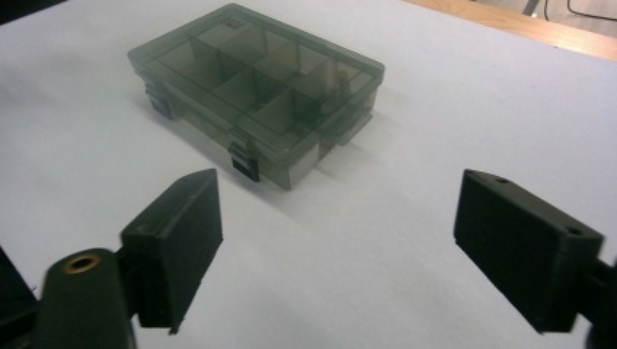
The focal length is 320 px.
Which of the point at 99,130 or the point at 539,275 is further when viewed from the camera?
the point at 99,130

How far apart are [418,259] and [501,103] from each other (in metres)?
0.192

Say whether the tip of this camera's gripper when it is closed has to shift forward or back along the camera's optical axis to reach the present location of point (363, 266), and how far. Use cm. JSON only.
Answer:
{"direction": "forward", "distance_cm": 10.6}

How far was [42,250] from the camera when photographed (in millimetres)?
232

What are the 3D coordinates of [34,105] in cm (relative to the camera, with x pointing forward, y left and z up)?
(32.8, 28.6, 7.2)

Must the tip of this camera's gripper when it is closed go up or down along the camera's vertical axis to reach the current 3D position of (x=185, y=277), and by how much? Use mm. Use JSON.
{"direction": "down", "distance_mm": 18}

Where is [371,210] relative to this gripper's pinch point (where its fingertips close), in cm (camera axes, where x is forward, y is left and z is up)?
(13.1, -4.0, -2.1)

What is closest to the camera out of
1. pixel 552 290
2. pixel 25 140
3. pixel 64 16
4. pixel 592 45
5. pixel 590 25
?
pixel 552 290

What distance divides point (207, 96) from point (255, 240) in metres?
0.127

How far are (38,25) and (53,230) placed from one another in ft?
1.132

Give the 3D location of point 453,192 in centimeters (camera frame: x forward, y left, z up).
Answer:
(25.0, -11.5, -1.5)

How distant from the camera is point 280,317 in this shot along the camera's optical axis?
7.87 inches

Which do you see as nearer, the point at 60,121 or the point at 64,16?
the point at 60,121

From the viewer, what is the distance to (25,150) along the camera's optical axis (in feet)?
0.957

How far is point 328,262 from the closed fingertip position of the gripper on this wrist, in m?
0.121

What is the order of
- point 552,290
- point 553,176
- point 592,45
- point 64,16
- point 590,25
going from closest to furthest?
point 552,290
point 553,176
point 592,45
point 64,16
point 590,25

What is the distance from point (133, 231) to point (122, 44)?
42.0cm

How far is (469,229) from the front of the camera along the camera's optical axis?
9.4 cm

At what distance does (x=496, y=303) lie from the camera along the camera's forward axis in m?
0.201

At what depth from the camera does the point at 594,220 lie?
9.16 inches

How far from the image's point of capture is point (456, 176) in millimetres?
259

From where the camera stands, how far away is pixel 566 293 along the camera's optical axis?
2.70 inches

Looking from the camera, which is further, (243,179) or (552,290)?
(243,179)

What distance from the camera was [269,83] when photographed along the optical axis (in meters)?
0.277

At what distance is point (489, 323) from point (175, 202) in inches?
8.07

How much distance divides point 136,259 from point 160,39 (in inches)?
12.58

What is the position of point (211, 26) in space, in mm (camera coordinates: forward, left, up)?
(341, 104, 160)
